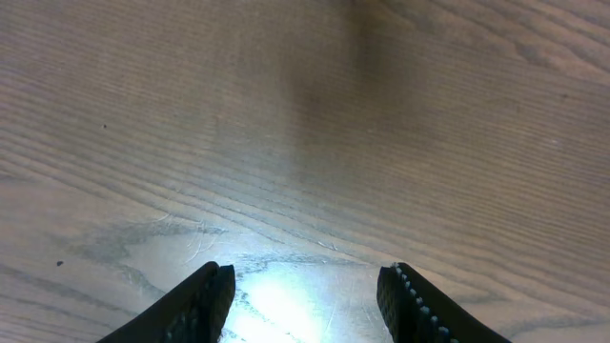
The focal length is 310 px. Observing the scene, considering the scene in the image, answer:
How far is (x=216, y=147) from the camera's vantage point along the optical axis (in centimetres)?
22.7

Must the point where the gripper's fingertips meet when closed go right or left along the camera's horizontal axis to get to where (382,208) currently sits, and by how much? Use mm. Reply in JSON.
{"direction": "right", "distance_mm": 58}

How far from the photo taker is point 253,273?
23.1 cm

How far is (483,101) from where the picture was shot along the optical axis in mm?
235

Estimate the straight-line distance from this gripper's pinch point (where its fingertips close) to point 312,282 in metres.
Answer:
0.146

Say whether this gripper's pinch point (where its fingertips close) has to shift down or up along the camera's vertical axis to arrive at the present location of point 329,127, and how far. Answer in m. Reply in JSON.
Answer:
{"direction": "up", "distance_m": 0.067}

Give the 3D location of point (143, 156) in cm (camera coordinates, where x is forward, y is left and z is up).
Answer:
(22.5, 12.0, 1.1)

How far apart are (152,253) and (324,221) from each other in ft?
0.423

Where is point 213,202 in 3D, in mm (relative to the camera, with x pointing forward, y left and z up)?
(228, 69, -22)

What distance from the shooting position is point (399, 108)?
0.762 ft

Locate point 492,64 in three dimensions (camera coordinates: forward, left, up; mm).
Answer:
(235, -141, 82)

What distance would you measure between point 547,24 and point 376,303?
25.2 cm

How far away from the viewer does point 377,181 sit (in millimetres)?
233

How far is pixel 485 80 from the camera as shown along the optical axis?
23.5 cm

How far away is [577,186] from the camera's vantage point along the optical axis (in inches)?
9.43

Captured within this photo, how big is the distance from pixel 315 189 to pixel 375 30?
0.416ft

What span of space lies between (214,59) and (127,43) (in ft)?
0.211

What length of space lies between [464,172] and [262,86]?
0.166 metres

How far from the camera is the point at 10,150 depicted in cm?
22.2

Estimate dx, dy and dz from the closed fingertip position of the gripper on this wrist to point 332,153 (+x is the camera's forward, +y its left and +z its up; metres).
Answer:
(0.136, -0.019, 0.047)

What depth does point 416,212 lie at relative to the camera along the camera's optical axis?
23.5 cm

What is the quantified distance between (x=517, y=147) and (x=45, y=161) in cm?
35.3
